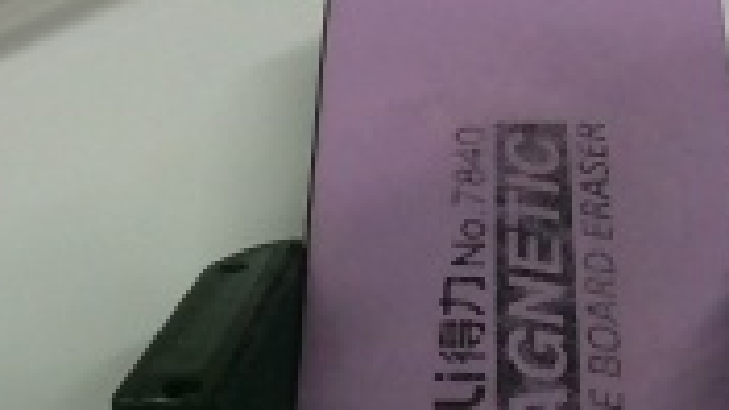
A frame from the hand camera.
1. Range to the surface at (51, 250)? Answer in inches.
5.4 in.
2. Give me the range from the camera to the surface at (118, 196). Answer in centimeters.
14.2 cm.
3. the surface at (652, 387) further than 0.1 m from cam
Nope.
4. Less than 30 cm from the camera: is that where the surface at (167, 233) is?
Yep.
